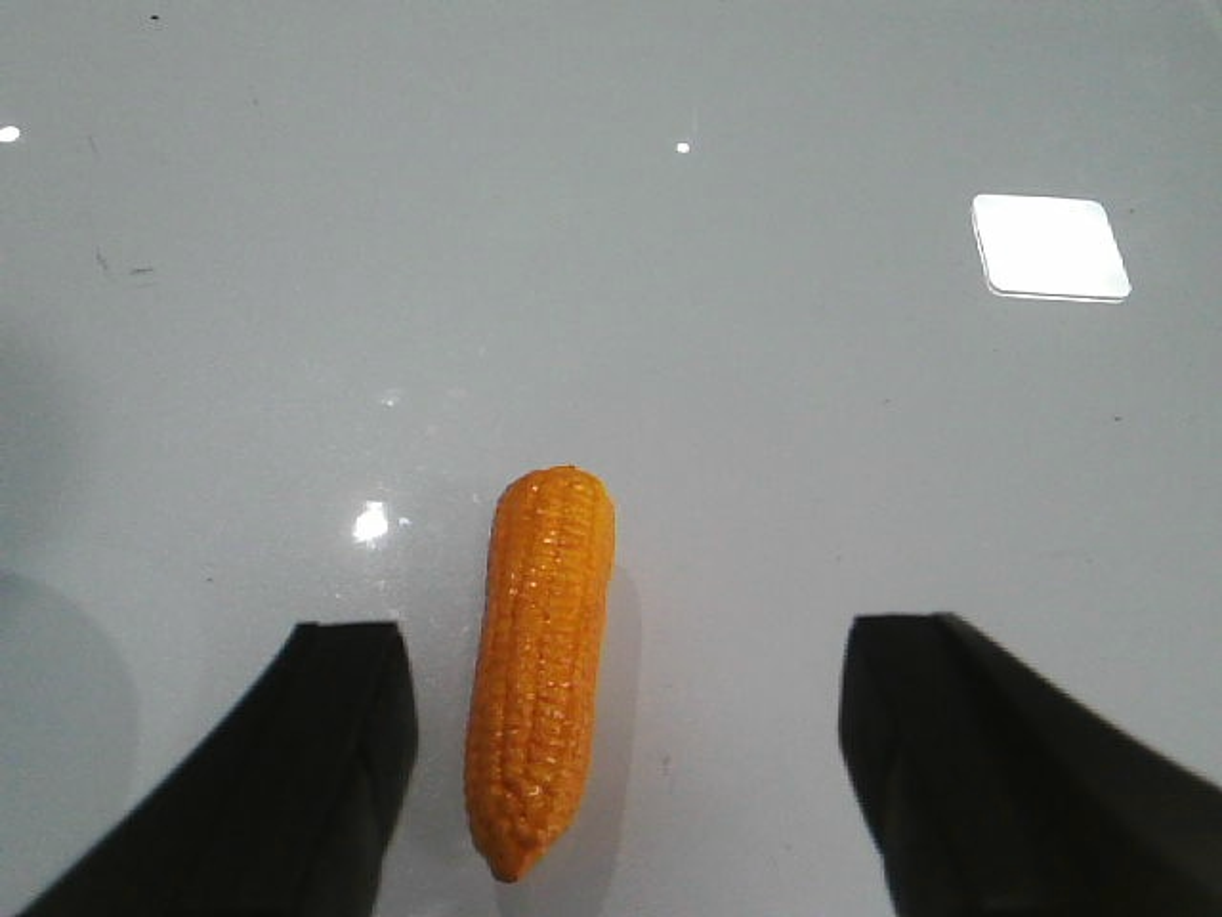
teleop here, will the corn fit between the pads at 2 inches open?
Yes.
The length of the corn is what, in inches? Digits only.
5.3
